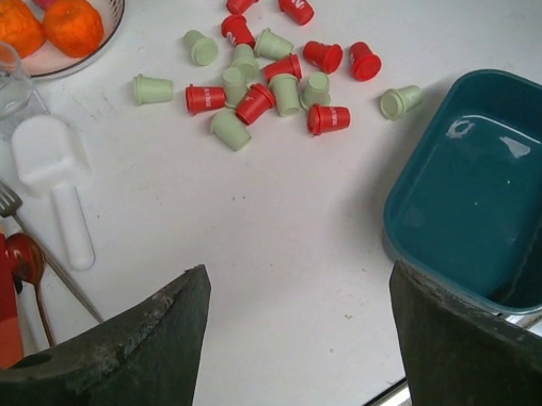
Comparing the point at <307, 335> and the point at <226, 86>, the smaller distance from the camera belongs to the point at <307, 335>.
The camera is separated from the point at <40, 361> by 7.2 cm.
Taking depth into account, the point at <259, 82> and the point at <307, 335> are 30.3 cm apart.
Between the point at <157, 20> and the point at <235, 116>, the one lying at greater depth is the point at <157, 20>.
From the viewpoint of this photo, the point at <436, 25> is 55.8 cm away.
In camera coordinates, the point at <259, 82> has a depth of 51.6 cm.
